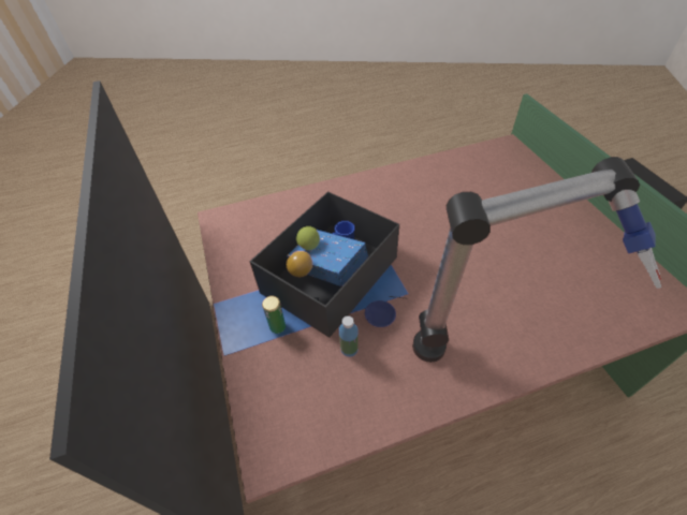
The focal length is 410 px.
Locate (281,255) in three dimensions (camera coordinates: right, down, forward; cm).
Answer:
(-21.1, -0.5, 140.8)

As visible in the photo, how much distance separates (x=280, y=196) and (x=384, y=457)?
44.44 inches

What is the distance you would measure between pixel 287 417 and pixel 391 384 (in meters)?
0.304

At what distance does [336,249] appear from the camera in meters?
1.335

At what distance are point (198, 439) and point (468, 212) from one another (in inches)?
38.52

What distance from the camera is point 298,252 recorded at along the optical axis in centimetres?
126.5

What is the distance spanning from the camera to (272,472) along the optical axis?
1.040 m

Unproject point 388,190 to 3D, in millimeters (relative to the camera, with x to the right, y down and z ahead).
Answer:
(187, -282, 1736)

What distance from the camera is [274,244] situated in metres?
1.340

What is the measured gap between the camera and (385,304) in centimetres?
133.8

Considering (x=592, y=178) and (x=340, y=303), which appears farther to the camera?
(x=340, y=303)

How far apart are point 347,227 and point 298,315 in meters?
0.380

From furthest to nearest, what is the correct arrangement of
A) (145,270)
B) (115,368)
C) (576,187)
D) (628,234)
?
(145,270)
(628,234)
(576,187)
(115,368)

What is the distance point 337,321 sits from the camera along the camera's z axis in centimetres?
127.6

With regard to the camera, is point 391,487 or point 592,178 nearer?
point 592,178

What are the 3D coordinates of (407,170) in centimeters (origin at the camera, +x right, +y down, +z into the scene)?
(28.2, -38.6, 182.1)

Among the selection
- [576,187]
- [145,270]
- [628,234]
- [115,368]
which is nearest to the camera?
[115,368]

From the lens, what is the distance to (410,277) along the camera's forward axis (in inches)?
56.29

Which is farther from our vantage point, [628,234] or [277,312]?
[277,312]

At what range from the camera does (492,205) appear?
32.80 inches

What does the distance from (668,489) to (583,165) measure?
1.242 m

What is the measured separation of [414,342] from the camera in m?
1.225

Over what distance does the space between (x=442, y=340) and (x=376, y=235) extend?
1.573 ft
